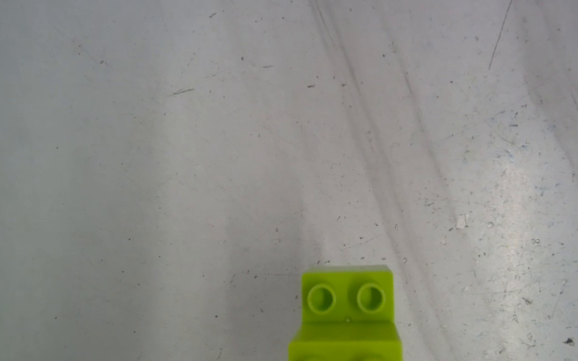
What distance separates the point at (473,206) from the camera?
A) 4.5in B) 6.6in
B)
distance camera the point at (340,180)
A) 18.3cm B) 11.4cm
A)
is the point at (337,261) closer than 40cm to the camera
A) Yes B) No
A)
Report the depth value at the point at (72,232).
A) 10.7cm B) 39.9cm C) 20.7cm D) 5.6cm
C)
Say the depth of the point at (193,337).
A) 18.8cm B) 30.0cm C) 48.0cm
A)
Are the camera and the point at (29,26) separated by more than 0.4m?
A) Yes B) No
B)
